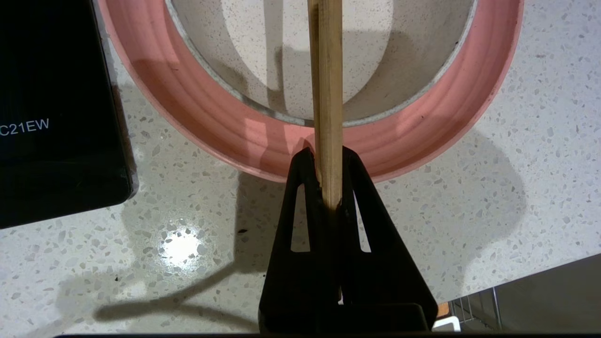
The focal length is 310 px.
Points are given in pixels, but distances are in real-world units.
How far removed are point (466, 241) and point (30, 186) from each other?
0.759ft

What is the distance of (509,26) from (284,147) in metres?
0.122

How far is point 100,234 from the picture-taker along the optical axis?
0.501 feet

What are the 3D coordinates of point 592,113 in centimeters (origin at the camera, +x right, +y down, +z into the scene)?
(18.6, -3.9, 19.1)

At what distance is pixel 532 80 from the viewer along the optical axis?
0.186 meters

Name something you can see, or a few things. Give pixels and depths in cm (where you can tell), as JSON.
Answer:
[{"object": "pink plate", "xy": [375, 141], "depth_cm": 16.1}, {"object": "wooden chopstick", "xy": [325, 94]}]

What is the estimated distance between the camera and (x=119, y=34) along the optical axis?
12.5 cm

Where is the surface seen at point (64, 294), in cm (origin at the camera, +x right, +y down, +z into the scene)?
(-11.5, 5.9, 15.0)

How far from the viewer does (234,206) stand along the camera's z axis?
16.1 cm

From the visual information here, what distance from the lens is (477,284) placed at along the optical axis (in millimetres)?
180

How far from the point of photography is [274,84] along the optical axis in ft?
0.532

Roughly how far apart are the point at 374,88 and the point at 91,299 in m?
0.179

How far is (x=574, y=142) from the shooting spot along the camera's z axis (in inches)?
7.44

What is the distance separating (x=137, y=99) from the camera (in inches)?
6.20

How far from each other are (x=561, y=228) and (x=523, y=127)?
0.067m
